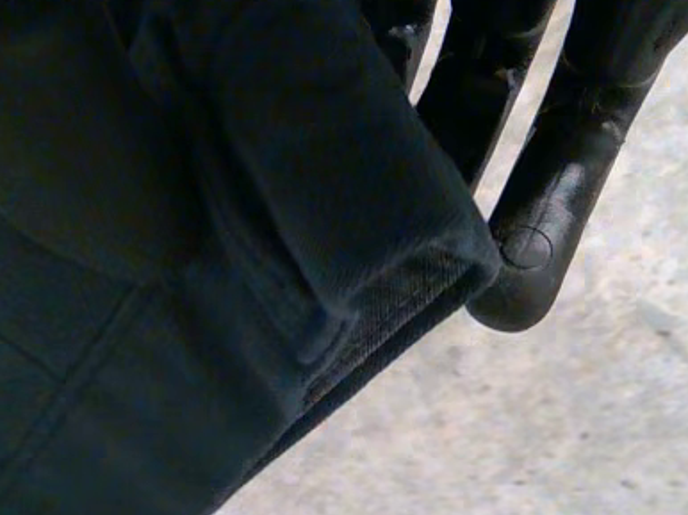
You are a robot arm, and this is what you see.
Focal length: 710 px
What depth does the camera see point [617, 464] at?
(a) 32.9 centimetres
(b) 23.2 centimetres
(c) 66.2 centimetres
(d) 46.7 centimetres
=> c
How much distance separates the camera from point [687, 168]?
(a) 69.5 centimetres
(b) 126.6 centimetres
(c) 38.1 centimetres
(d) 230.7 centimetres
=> a
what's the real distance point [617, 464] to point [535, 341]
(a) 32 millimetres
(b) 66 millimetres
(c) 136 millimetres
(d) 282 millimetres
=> c
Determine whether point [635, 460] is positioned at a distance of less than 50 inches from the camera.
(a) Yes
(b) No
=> a
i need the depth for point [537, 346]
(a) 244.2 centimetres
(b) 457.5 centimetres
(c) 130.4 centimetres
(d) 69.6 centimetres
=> d
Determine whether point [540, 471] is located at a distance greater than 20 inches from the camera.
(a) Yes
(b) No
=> a
